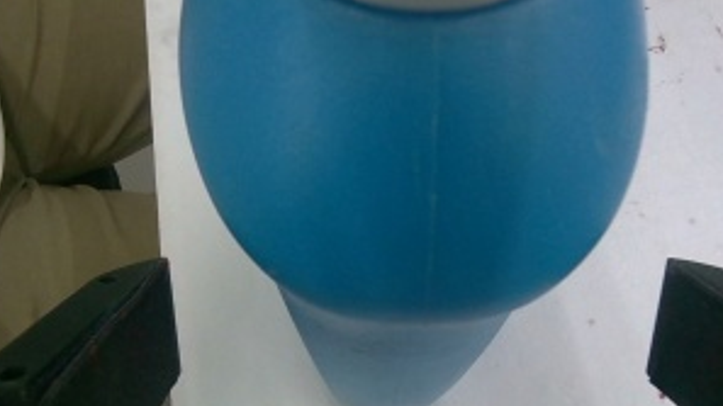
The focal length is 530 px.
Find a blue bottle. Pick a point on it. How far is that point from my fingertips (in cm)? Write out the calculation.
Where the fingertips would meet: pixel (404, 280), depth ~ 11.2 cm
Blue bottle: pixel (412, 142), depth ~ 4.5 cm
Ahead = object depth - fingertip depth = 4.5 - 11.2 = -6.7 cm
Right of the fingertips ~ -0.5 cm
Down from the fingertips ~ -1.6 cm
Total distance = sqrt(ahead**2 + right**2 + down**2) = sqrt((-6.7)**2 + (-0.5)**2 + (-1.6)**2) = 6.9 cm
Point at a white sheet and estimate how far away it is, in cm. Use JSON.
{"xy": [699, 105], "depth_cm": 24.3}
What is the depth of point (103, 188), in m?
0.479
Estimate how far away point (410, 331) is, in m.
0.061
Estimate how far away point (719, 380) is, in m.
0.080
